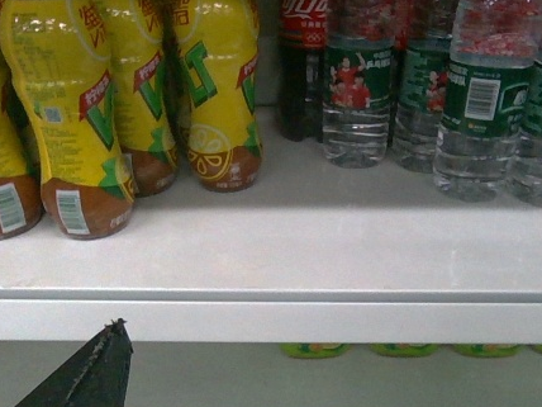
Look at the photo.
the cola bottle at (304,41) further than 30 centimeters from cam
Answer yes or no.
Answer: yes
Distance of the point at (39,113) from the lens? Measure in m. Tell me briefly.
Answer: Seen from the camera, the point at (39,113) lies at a depth of 0.339 meters.
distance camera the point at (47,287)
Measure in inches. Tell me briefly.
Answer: The range from the camera to the point at (47,287) is 13.3 inches.
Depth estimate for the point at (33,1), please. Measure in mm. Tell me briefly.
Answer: The distance between the lens and the point at (33,1) is 313 millimeters.
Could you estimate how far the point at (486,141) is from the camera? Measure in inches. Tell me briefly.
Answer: From where the picture was taken, the point at (486,141) is about 15.9 inches away.
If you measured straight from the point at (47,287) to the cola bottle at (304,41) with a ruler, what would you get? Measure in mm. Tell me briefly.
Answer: The point at (47,287) and the cola bottle at (304,41) are 321 millimeters apart.
